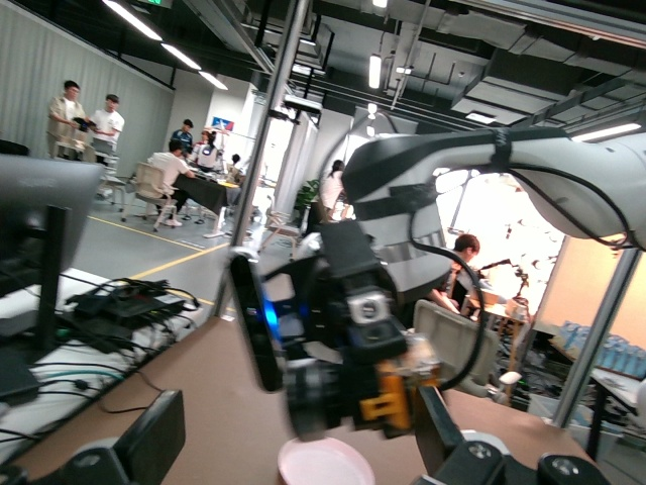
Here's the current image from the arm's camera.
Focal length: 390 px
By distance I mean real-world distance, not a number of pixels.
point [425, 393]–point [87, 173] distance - 42.7 inches
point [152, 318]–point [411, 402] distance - 41.7 inches
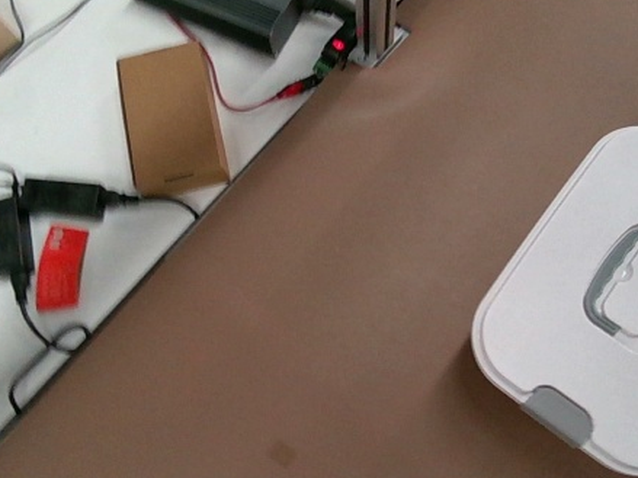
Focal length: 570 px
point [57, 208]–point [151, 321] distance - 7.9 inches
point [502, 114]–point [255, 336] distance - 17.6 inches
